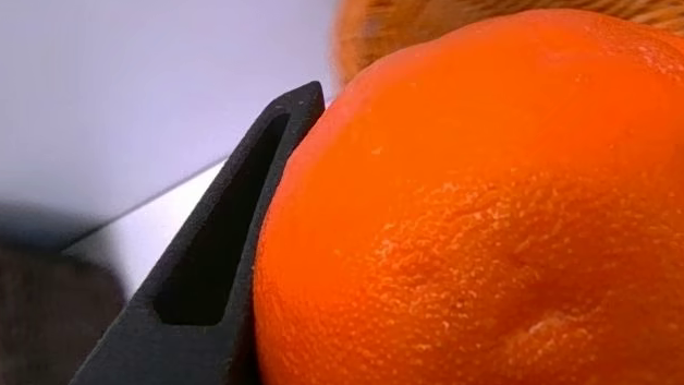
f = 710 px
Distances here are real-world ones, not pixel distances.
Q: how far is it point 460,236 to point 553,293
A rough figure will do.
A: 1 centimetre
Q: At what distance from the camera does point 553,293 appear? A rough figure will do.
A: 6 centimetres
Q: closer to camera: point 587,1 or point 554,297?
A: Point 554,297
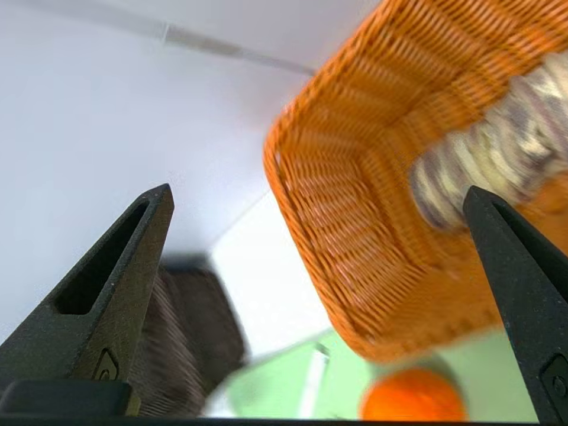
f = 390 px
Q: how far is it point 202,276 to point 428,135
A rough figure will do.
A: 34 centimetres
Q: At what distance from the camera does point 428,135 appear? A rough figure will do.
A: 31 centimetres
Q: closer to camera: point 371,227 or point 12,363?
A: Point 12,363
